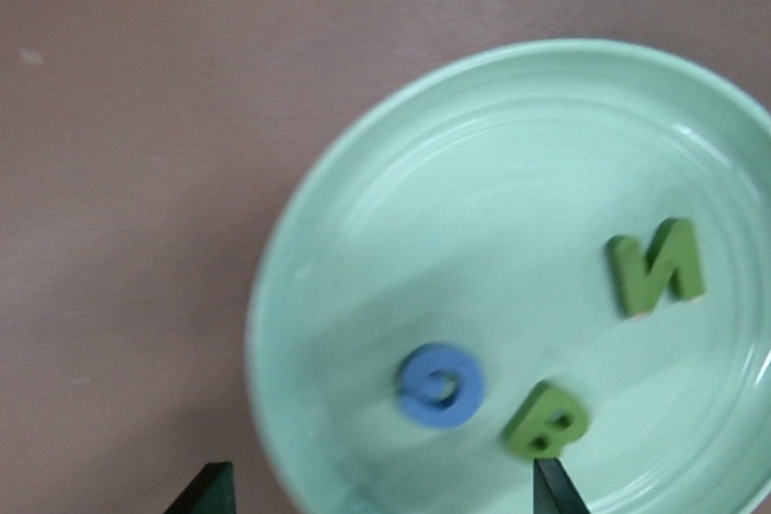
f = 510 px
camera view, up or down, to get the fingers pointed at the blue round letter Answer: Up
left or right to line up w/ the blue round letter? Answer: Right
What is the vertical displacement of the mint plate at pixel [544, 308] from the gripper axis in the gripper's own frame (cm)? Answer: Up by 4.8cm
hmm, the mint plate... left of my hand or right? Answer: Right
